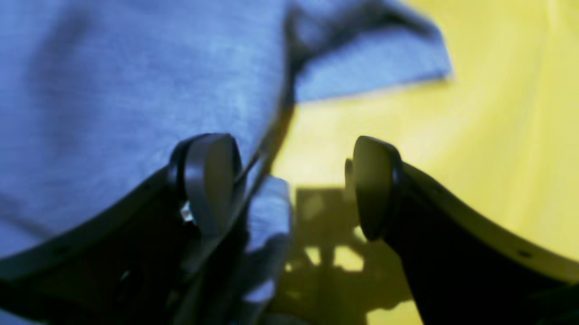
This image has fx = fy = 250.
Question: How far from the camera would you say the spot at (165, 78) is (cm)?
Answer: 16.5 centimetres

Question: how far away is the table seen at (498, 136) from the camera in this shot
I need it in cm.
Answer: 18.8 centimetres

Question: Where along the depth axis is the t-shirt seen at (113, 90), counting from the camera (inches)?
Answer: 6.4 inches

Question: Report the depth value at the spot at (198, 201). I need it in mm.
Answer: 84 millimetres

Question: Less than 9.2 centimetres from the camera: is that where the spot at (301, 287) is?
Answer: No

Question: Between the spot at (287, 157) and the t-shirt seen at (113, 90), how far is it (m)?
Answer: 0.123 metres

